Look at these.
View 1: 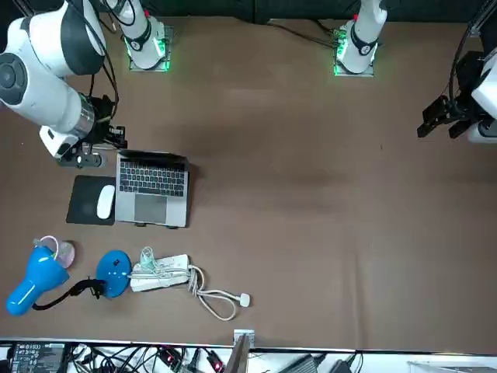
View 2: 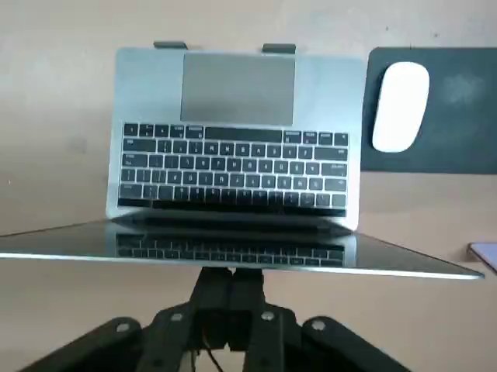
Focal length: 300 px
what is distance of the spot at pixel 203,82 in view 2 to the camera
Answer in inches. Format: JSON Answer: {"estimate_in": 14.2}
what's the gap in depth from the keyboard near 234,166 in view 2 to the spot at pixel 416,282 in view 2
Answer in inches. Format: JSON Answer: {"estimate_in": 4.9}
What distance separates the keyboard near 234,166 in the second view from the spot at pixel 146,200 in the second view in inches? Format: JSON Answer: {"estimate_in": 4.4}
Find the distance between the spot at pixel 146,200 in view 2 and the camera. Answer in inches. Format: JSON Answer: {"estimate_in": 14.2}
